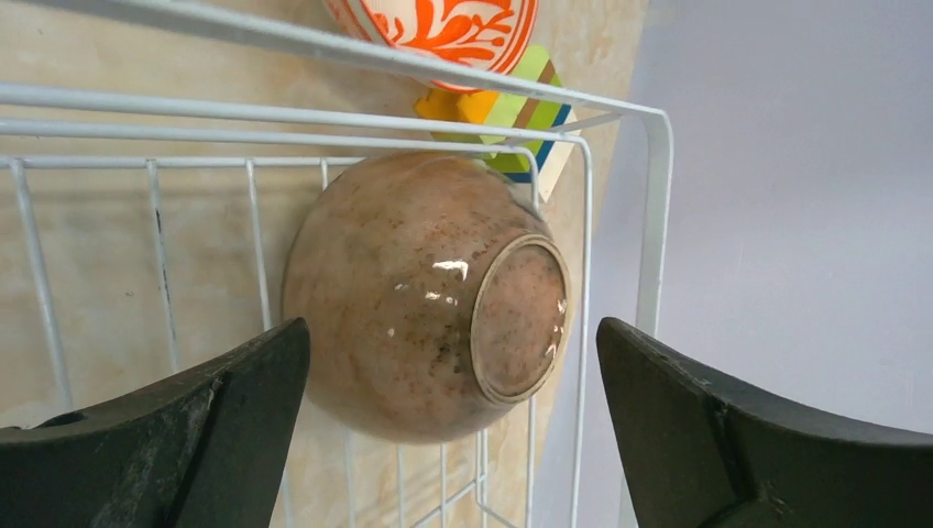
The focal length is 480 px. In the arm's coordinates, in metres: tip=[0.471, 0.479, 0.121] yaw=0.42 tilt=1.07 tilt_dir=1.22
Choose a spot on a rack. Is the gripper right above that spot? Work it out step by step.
Rack: at (656, 220)
Going straight down, the gripper lands at: (447, 331)
Error right in the picture ≈ 0.112 m
Error up in the picture ≈ 0.030 m
Picture right, in the arm's axes = (cos(yaw), sin(yaw)) = (cos(0.42), sin(0.42)) = (0.913, 0.408)
Picture up, in the arm's axes = (-sin(yaw), cos(yaw)) = (-0.408, 0.913)
Move = error right · picture right + error up · picture up = 0.112 · (0.913, 0.408) + 0.030 · (-0.408, 0.913) = (0.090, 0.073) m
Goal = tip + move = (0.471, 0.479) + (0.090, 0.073) = (0.561, 0.552) m
Length of the move = √(0.090² + 0.073²) = 0.116 m
Lined up (within 0.02 m)? 0.116 ≥ 0.02, so no
